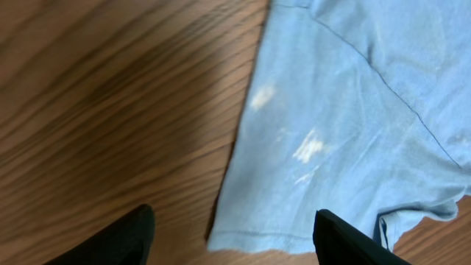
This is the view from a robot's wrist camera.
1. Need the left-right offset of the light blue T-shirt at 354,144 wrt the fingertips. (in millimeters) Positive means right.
+89
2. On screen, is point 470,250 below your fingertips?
yes
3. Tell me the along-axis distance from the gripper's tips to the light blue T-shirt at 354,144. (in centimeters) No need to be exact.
9
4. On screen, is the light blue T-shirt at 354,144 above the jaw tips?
yes
